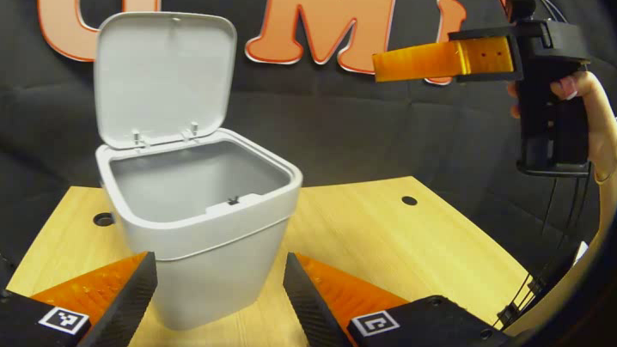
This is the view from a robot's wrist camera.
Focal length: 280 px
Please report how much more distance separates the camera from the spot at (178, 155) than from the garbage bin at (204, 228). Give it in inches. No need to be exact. Approximately 6 in.
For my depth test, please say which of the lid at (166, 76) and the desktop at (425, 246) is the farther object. The desktop.
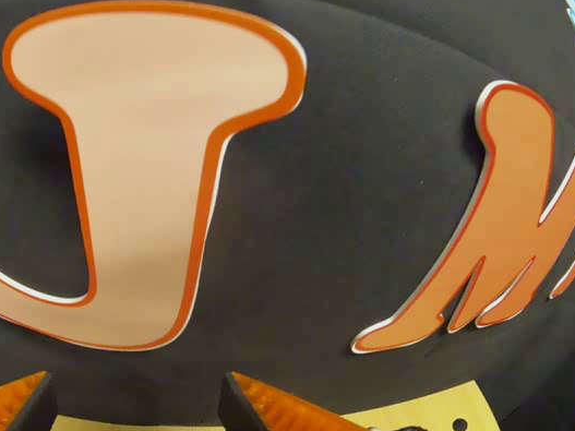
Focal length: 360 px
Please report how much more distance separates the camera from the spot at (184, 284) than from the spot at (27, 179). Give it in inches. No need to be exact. Approximately 2 in.
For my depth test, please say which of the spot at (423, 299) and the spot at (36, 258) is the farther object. The spot at (423, 299).
